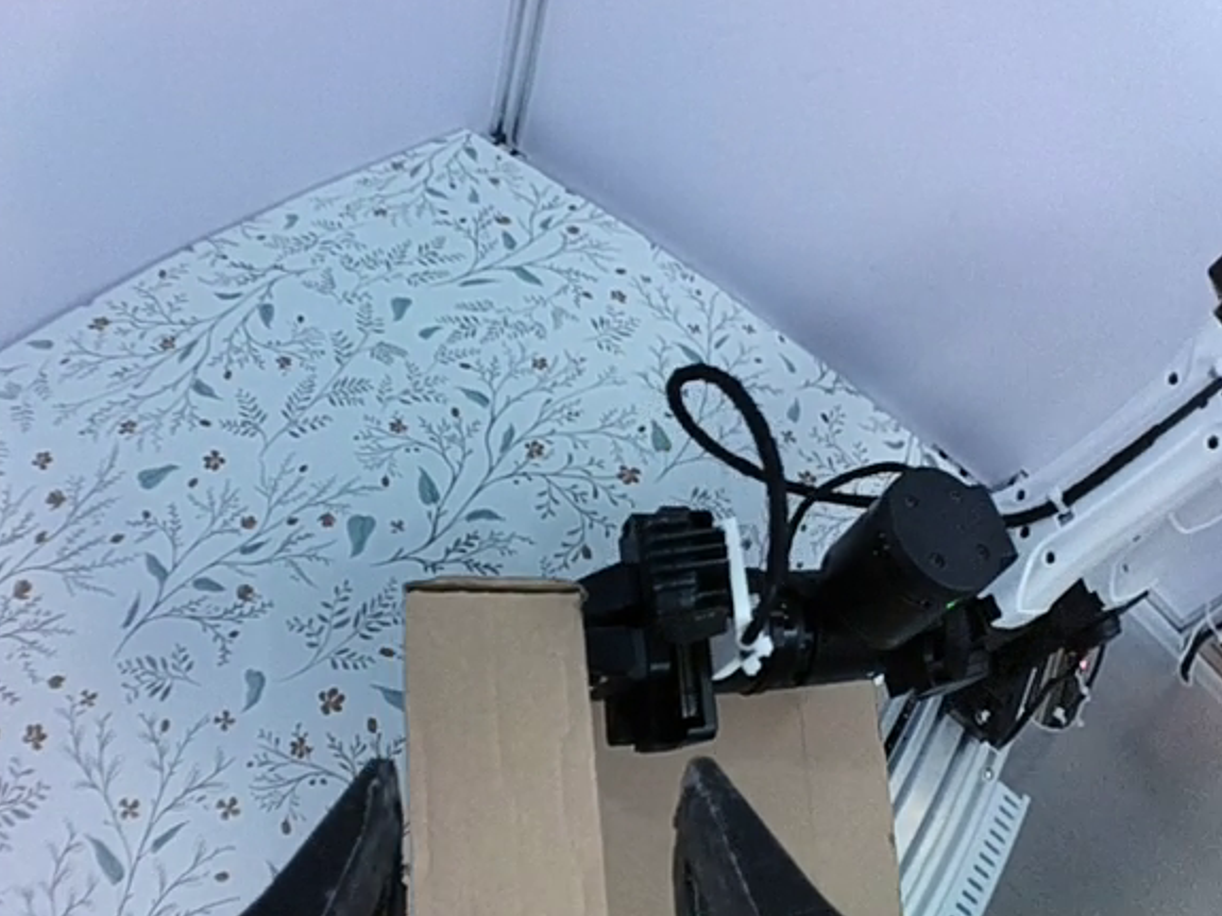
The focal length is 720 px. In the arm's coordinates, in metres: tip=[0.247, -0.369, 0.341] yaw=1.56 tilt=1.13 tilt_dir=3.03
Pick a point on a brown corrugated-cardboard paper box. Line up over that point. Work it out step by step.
Brown corrugated-cardboard paper box: pixel (538, 823)
Going straight down, the gripper lands at: (455, 860)
Error right in the image ≈ 0.025 m
Error up in the image ≈ 0.012 m
Image right, in the arm's axes = (cos(yaw), sin(yaw)) = (cos(1.56), sin(1.56)) = (0.011, 1.000)
Image up, in the arm's axes = (-sin(yaw), cos(yaw)) = (-1.000, 0.011)
Move = error right × image right + error up × image up = 0.025 × (0.011, 1.000) + 0.012 × (-1.000, 0.011) = (-0.012, 0.025) m
New position = tip + move = (0.247, -0.369) + (-0.012, 0.025) = (0.235, -0.344) m
Length of the move = √((-0.012)² + 0.025²) = 0.028 m
Lined up before moving (within 0.02 m)? 0.028 ≥ 0.02, so no
